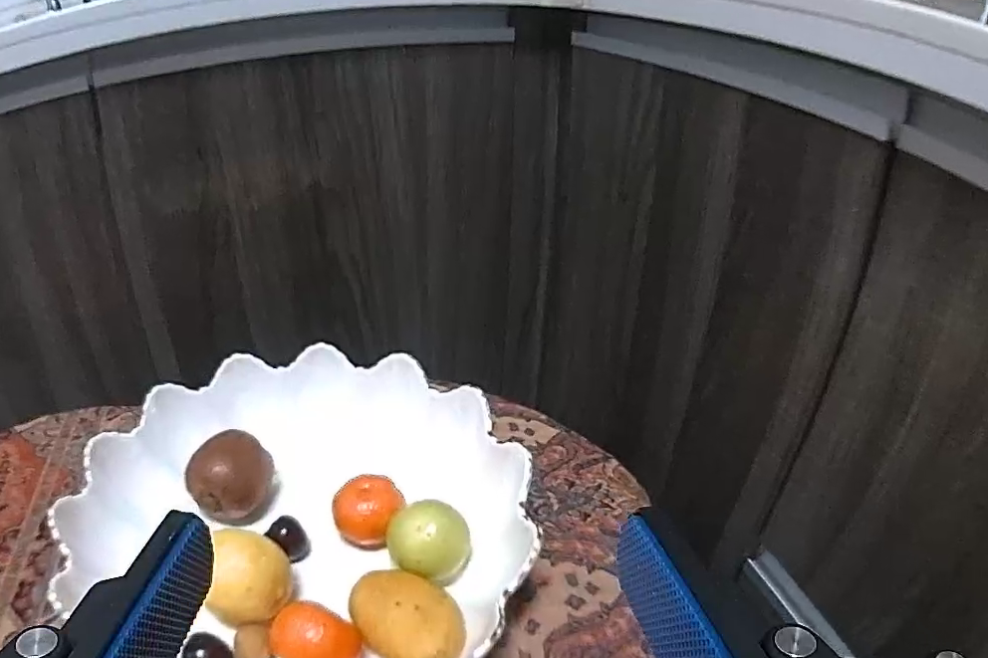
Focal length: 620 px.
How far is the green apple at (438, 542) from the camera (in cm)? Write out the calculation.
Actual size ≈ 4.9 cm
Endpoints: (389, 521), (470, 556)
Size in the image = √((470 - 389)² + (556 - 521)²) = 88 px
Depth = focal length · actual size / size in the image = 620 · 4.9 / 88 = 34.5 cm
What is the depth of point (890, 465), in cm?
27.7
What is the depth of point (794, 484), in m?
0.363
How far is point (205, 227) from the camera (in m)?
0.552
